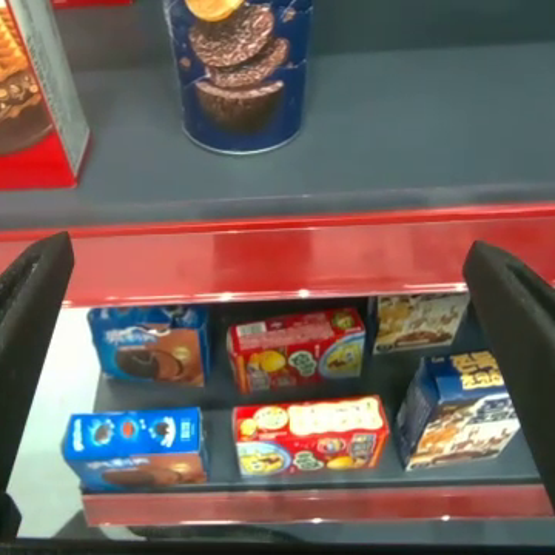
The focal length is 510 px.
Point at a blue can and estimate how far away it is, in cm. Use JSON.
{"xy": [239, 39], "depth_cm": 22.1}
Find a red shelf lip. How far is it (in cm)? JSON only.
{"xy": [446, 501], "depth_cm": 52.8}
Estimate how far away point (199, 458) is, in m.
0.488
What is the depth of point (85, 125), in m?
0.276
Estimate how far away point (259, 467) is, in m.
0.515
